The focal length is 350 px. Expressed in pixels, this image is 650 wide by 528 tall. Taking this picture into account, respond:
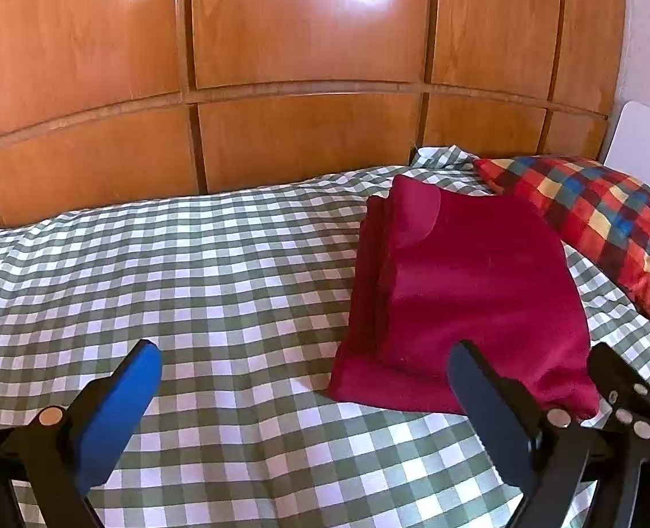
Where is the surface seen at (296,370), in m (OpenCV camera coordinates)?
(-0.021, 0.082, 0.260)

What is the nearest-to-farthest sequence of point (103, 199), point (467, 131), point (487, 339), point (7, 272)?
1. point (487, 339)
2. point (7, 272)
3. point (103, 199)
4. point (467, 131)

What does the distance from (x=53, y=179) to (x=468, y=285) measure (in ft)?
1.92

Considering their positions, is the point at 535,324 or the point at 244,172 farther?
the point at 244,172

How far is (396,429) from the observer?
0.727 feet

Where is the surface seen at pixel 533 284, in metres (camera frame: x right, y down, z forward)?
(0.174, 0.019, 0.255)

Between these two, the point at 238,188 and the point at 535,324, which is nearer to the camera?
the point at 535,324

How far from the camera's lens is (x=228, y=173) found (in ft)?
1.76

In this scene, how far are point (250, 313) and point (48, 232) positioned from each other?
33.2 cm

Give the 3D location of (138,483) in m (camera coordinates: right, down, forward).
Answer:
(-0.117, 0.145, 0.171)

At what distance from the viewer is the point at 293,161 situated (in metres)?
0.56

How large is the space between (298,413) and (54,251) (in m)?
0.36

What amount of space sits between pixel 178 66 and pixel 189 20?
0.07 m

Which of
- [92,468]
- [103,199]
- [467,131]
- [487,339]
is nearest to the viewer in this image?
[92,468]

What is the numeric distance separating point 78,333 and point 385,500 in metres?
0.29

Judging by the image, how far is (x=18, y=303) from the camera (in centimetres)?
27.7

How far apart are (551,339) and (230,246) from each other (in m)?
0.33

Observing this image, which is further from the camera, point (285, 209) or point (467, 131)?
point (467, 131)

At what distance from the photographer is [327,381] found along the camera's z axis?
0.25m

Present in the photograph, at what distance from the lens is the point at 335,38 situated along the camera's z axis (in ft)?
1.49

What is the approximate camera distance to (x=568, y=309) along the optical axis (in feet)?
0.80

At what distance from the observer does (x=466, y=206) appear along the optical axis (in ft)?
1.15

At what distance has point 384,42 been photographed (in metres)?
0.48
